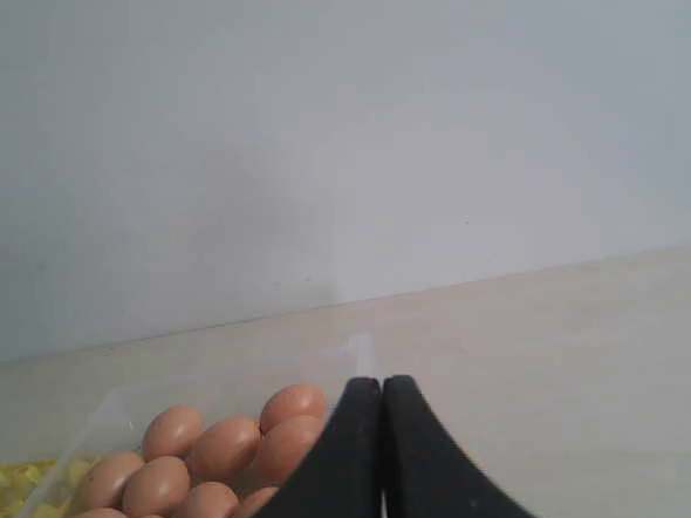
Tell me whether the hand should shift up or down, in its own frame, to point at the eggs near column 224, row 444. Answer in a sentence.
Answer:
It's down in the gripper's frame.
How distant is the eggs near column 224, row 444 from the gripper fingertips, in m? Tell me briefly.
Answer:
Approximately 0.357 metres.
